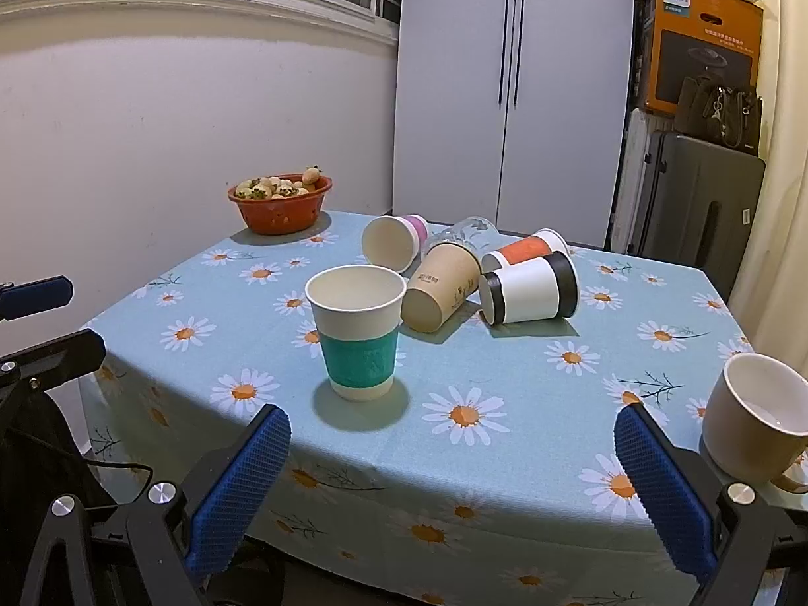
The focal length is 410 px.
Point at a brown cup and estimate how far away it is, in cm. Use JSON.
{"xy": [448, 274], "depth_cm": 40.4}
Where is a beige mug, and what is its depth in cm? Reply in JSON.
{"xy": [764, 397], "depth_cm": 27.0}
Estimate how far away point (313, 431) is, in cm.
27.8
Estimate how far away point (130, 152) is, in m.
0.582
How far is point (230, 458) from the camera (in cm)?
7.9
